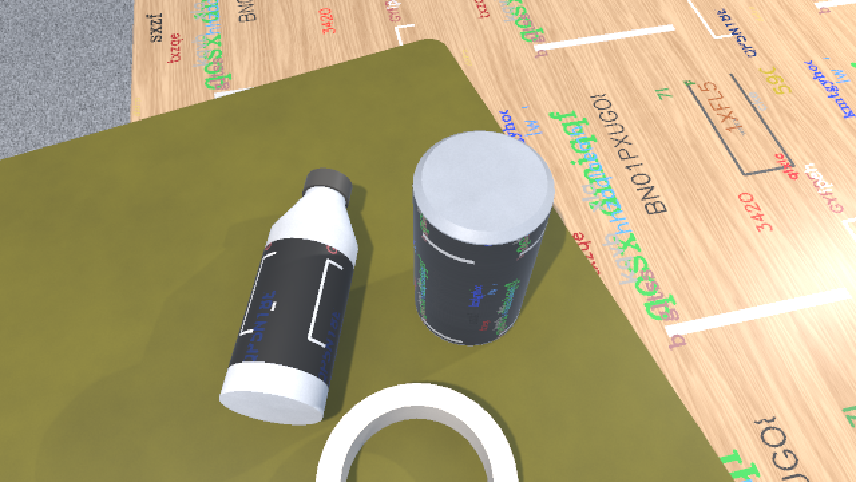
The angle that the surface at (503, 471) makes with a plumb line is 90°.
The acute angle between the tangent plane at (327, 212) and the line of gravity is 57°.
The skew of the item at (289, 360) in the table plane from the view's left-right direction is 83°.
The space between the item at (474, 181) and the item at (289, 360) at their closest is 3.6 centimeters.
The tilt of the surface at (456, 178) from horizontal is 0°.
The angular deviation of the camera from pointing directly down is 32°.
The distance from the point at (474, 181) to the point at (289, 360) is 12.8 centimeters.
